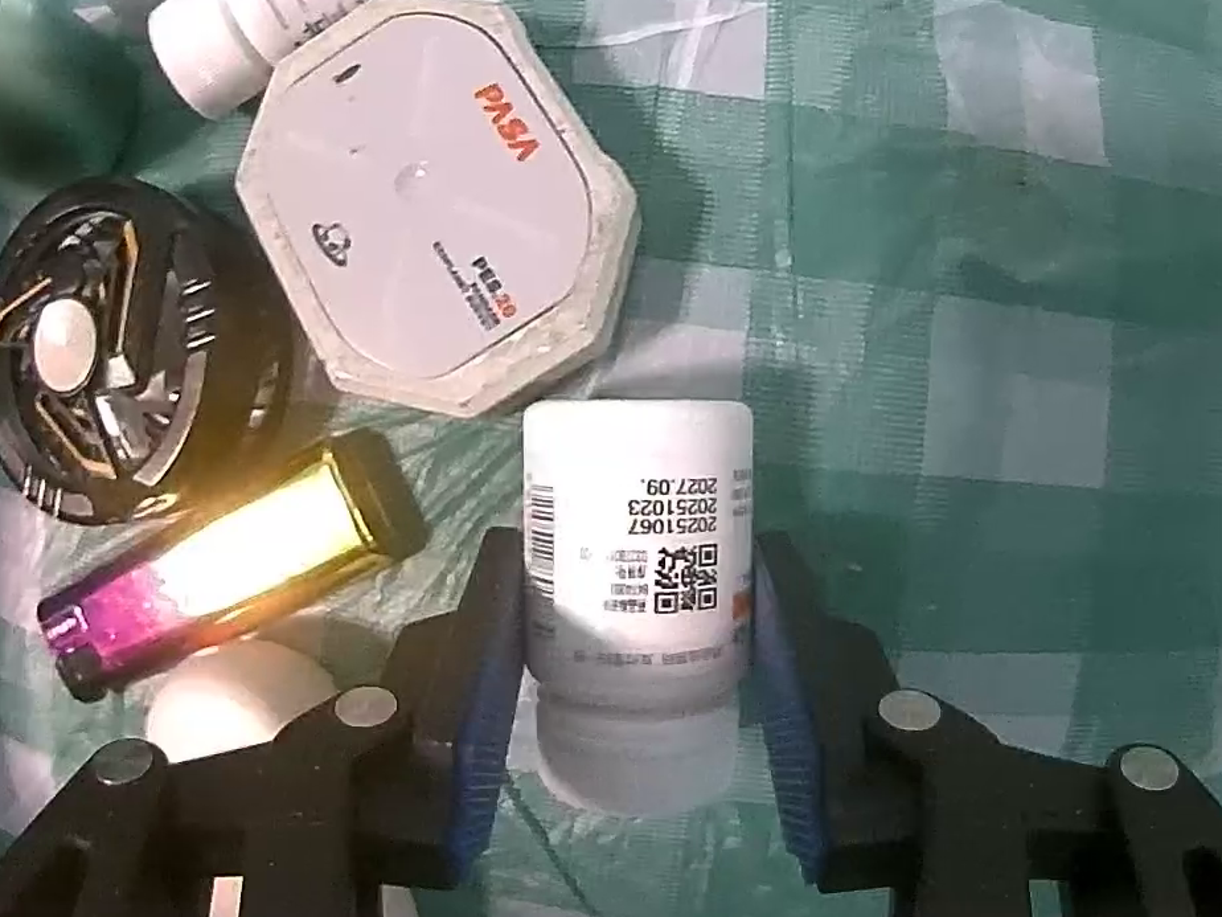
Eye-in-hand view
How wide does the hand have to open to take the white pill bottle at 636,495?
about 0.030 m

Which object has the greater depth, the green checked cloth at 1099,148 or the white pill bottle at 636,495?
the green checked cloth

